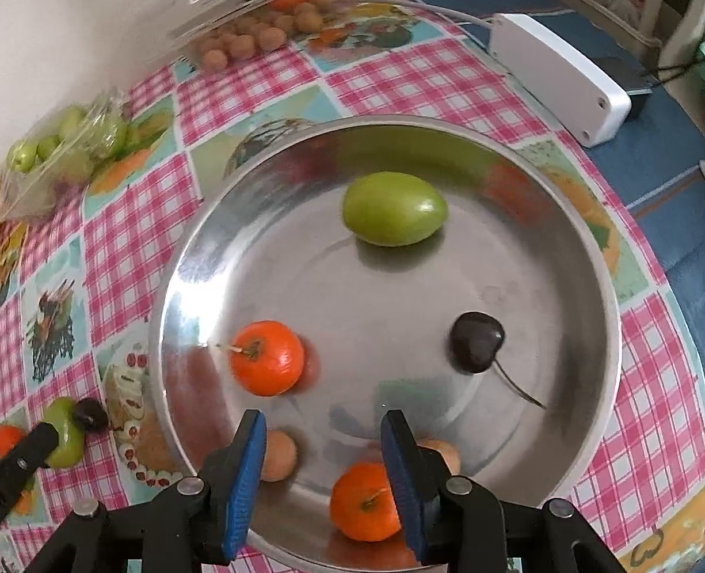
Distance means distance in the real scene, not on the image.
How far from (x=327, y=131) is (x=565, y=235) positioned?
0.139 meters

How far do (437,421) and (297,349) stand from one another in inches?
3.05

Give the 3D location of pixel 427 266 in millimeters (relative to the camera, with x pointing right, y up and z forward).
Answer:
(40, 11, 189)

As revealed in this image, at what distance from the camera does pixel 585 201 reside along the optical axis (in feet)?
0.605

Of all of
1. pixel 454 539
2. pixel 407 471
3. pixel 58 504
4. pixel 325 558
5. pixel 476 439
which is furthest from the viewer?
pixel 58 504

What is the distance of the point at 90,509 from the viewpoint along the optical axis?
52mm

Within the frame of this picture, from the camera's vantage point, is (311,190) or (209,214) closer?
(209,214)

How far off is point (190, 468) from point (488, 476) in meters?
0.147

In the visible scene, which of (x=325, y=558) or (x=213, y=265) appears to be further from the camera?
(x=213, y=265)

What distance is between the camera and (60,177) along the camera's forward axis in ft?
0.813

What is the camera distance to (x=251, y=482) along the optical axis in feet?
0.272

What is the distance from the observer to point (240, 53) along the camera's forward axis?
27.7 cm

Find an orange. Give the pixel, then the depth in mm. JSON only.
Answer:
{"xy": [363, 501], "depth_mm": 128}

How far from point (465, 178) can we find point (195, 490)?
19.1 cm

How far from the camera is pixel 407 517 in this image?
70 millimetres

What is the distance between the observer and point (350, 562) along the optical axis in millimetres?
120

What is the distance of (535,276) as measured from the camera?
0.171 meters

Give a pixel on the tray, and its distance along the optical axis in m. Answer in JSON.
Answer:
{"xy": [605, 303], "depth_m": 0.133}

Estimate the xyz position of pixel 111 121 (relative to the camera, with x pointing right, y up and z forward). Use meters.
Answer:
(-0.218, 0.165, 0.249)
